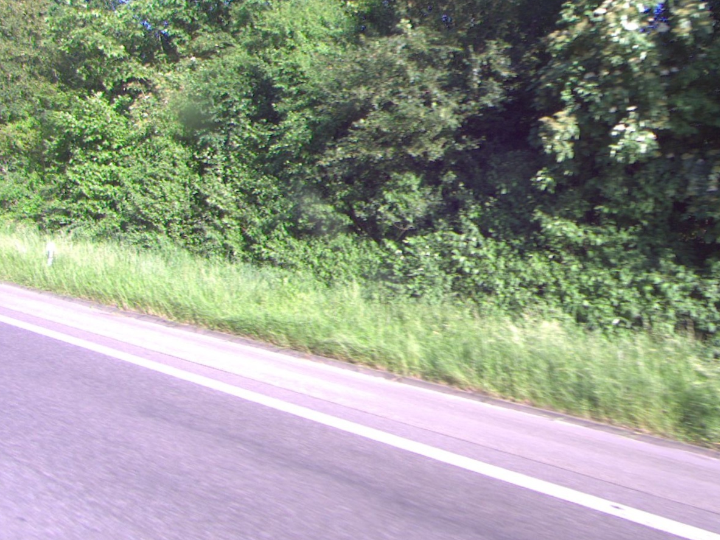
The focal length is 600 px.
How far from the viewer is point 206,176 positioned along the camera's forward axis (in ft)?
64.9

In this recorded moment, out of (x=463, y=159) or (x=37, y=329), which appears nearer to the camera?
(x=37, y=329)

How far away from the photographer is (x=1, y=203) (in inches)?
1261

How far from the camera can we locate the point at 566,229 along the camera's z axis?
1118 centimetres

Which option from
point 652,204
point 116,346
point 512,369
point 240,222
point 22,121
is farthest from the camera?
point 22,121

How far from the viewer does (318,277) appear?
15.9 meters

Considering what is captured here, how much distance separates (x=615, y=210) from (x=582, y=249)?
1.06 metres

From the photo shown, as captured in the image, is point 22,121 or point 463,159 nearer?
point 463,159

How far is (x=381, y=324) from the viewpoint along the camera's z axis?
11.7 m

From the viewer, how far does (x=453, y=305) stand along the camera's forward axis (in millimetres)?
13243

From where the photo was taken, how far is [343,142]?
47.3 feet

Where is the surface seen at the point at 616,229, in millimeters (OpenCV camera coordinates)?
(4918, -766, 10982)

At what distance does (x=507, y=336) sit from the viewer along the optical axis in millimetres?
9333

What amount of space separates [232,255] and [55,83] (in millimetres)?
23013

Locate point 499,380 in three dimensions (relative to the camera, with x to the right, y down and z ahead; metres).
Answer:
(2.06, 1.56, 8.63)

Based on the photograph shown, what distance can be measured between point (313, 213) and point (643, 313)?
8.72 metres

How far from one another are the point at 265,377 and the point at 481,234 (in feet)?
21.2

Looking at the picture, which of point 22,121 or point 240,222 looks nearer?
point 240,222

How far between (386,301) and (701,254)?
6.98 meters

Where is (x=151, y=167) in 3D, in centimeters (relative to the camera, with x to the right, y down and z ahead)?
(-689, -329, 2166)

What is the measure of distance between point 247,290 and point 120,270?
3633mm

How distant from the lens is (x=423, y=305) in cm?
1298

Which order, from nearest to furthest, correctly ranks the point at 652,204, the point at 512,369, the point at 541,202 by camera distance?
1. the point at 512,369
2. the point at 652,204
3. the point at 541,202
